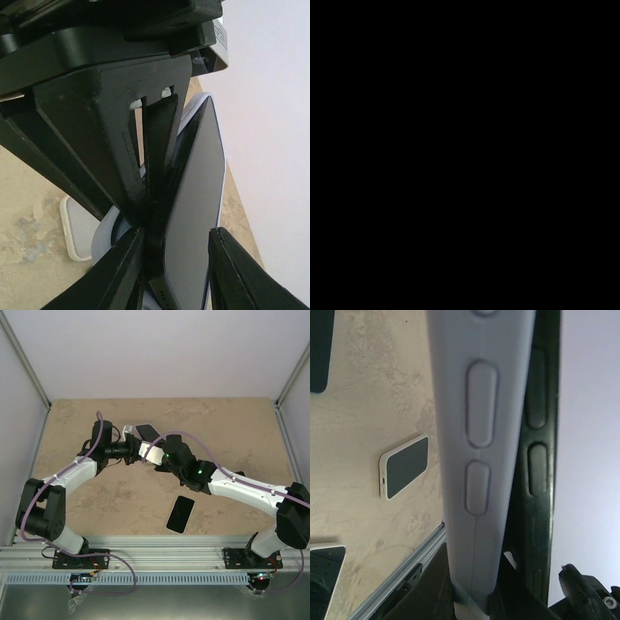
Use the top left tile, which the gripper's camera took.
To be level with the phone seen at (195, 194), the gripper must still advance 0.04 m.
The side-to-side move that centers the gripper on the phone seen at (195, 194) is 0.01 m right.
